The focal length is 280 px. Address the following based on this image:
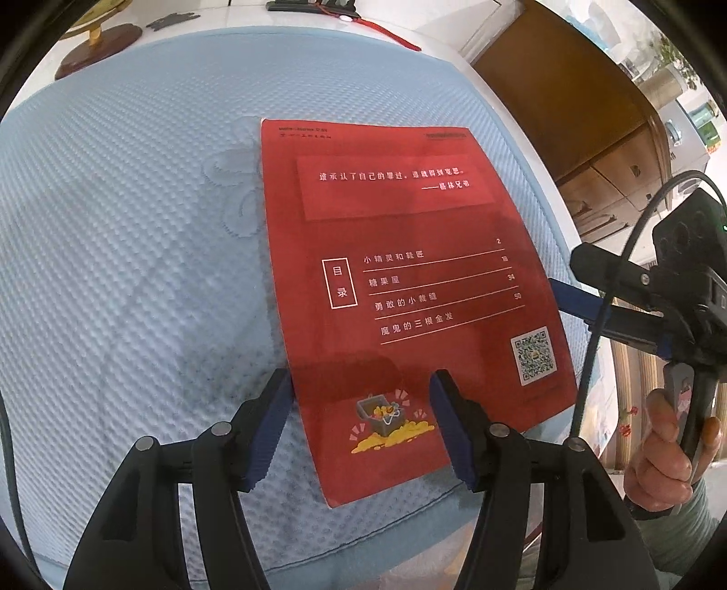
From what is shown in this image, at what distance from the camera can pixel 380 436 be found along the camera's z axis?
5.36 inches

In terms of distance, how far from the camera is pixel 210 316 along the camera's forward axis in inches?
4.45

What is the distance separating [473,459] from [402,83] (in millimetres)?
314

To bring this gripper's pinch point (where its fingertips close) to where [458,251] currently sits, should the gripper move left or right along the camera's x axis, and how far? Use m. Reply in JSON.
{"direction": "right", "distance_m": 0.068}

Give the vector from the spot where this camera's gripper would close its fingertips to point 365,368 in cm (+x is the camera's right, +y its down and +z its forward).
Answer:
(0.3, -0.1, 1.3)

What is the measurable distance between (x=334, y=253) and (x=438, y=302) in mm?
69

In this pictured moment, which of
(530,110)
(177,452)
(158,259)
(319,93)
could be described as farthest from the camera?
(530,110)

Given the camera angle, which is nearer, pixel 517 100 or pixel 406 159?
pixel 406 159

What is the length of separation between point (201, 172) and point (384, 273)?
123mm

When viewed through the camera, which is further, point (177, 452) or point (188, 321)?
point (188, 321)

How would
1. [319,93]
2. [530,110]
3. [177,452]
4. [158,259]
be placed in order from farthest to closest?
[530,110], [319,93], [158,259], [177,452]

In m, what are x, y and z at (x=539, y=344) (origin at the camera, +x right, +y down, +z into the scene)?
(0.131, 0.029, 0.174)

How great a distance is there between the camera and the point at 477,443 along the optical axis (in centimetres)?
7.3

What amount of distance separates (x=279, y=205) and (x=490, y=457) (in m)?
0.157

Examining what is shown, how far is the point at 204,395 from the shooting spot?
103 millimetres

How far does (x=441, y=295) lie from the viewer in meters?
0.170

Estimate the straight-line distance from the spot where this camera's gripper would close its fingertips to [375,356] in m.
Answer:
0.020

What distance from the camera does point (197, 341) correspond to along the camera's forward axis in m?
0.108

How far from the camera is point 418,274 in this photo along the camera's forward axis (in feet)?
0.557

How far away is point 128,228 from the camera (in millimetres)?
102

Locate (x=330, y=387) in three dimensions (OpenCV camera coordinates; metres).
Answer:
(-0.015, 0.042, 0.136)

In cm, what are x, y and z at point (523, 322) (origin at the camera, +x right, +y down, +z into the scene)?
(11.7, 1.3, 17.7)

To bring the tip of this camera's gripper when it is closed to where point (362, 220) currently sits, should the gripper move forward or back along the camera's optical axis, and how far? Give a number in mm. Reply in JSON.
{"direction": "forward", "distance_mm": 37}

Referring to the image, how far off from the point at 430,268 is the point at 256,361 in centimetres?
11.7

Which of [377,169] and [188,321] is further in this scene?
[377,169]

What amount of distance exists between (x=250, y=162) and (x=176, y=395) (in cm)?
13.1

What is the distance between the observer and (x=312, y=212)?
0.513 ft
